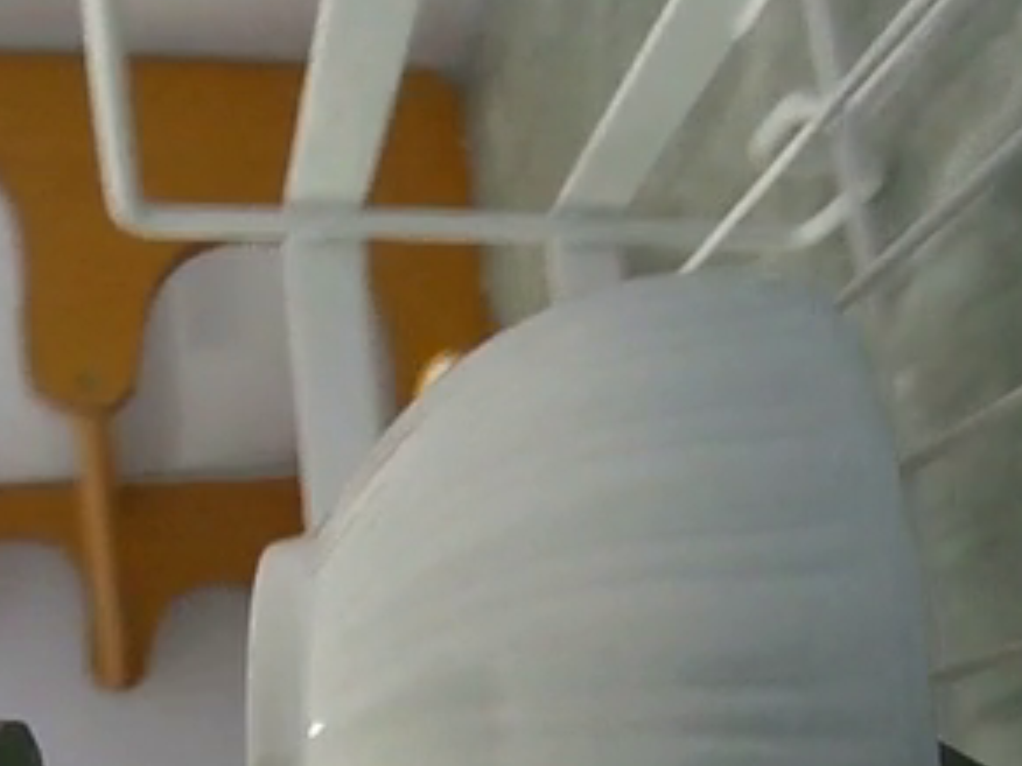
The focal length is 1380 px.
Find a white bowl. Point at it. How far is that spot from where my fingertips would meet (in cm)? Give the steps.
Where the fingertips would meet: pixel (477, 740), depth ≈ 14.9 cm
White bowl: pixel (593, 743), depth ≈ 12.4 cm
Ahead = object depth - fingertip depth = 12.4 - 14.9 = -2.5 cm
Right of the fingertips ≈ 1.1 cm
Down from the fingertips ≈ -0.3 cm
Distance = sqrt(ahead^2 + right^2 + down^2) = sqrt((-2.5)^2 + 1.1^2 + (-0.3)^2) = 2.7 cm
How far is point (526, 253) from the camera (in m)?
0.489
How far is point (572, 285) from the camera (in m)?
0.271
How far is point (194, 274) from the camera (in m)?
0.704
